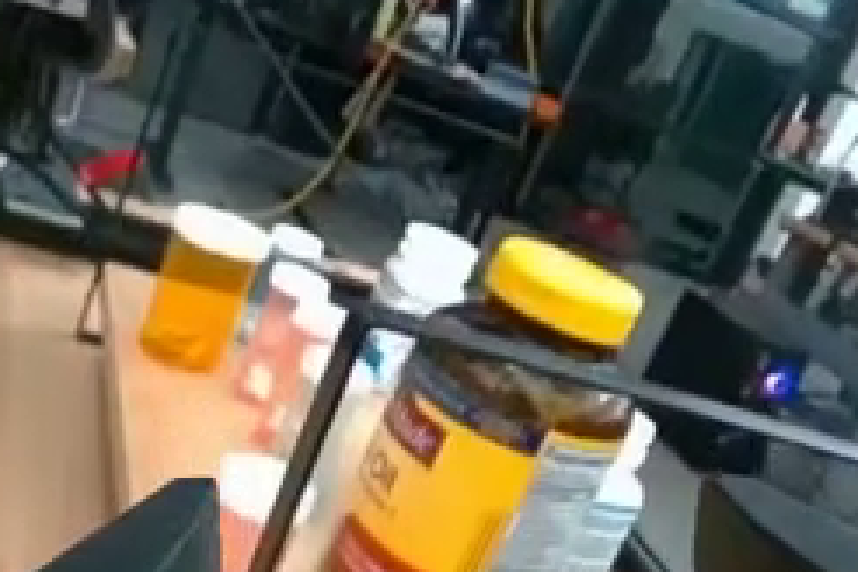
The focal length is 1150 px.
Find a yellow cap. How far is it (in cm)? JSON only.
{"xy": [563, 294], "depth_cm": 31.8}
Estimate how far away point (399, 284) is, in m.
0.566
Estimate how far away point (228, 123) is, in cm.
444.6
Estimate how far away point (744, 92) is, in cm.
489.6
